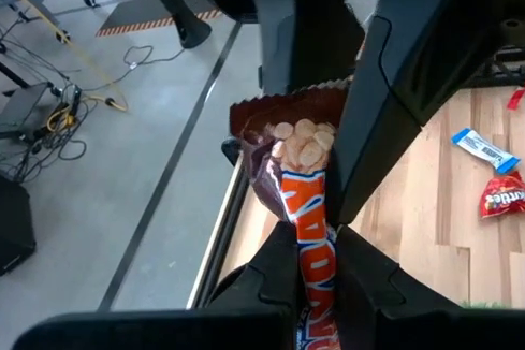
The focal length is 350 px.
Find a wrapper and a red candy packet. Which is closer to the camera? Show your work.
Wrapper: pixel (285, 126), depth ≈ 8.9 cm
Red candy packet: pixel (507, 195), depth ≈ 44.6 cm
Comparison: 8.9 < 44.6
Closer: wrapper
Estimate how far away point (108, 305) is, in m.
1.657
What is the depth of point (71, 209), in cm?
213.0
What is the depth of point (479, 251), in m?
0.446
